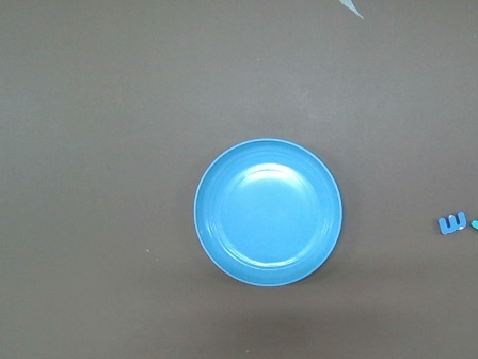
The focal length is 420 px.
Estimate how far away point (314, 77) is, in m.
0.551
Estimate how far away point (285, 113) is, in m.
0.557
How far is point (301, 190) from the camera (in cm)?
56.1
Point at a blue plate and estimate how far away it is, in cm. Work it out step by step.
Pixel: (267, 200)
Edge pixels: (194, 212), (341, 212)
Apparent span = 341 − 194 = 147 px
Actual span ≈ 19.7 cm
Distance from the camera = focal length × actual span ÷ apparent span = 420 × 19.7 ÷ 147 = 56.3 cm
